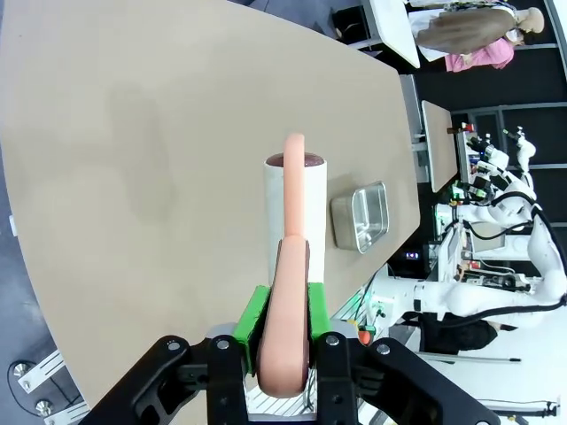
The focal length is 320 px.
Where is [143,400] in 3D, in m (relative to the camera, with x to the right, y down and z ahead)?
(-0.041, 0.054, 0.078)

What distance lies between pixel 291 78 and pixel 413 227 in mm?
761

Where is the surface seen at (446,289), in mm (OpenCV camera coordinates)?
(561, 245, 985)

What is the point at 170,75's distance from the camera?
0.356m

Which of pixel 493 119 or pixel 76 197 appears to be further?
pixel 493 119

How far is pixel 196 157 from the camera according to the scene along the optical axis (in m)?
0.389

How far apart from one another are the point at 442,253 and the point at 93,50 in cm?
223.0

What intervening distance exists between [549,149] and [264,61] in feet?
16.072

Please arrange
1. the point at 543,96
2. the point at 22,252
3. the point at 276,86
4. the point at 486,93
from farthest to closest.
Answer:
the point at 486,93 → the point at 543,96 → the point at 276,86 → the point at 22,252

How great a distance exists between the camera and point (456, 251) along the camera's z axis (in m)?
2.497

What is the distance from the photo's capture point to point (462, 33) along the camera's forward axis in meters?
1.464

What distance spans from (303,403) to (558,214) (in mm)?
4774

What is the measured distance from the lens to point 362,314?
106.9 centimetres

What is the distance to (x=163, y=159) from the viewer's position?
1.156 ft

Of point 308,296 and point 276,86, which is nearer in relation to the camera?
point 308,296

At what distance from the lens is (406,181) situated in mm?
1049

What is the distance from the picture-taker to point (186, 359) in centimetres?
9.8

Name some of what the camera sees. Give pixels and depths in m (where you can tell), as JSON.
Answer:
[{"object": "pan", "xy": [361, 217]}, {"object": "white roller", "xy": [315, 212], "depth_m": 0.210}]
